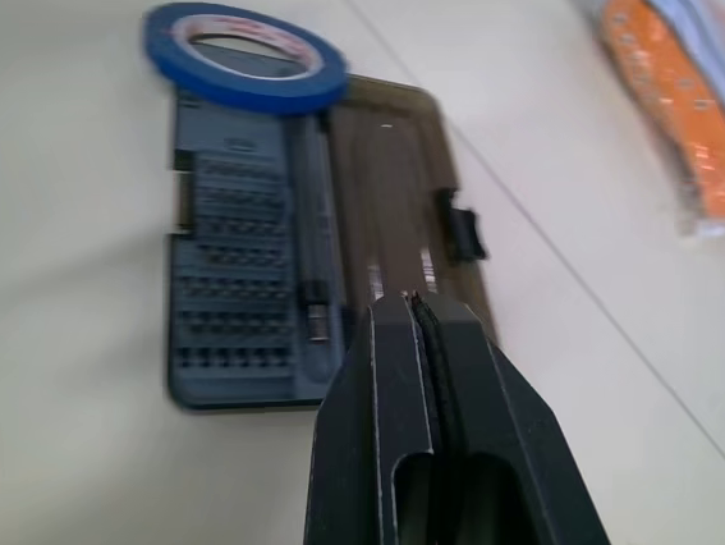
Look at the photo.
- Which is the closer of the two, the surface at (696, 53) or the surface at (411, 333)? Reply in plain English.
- Between the surface at (411, 333) and the surface at (696, 53), the nearer to the camera turns out to be the surface at (411, 333).
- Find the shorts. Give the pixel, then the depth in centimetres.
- This photo doesn't show any shorts.
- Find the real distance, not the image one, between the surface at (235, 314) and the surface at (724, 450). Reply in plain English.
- The direct distance between the surface at (235, 314) and the surface at (724, 450) works out to 33.1 cm.
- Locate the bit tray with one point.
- (243, 284)
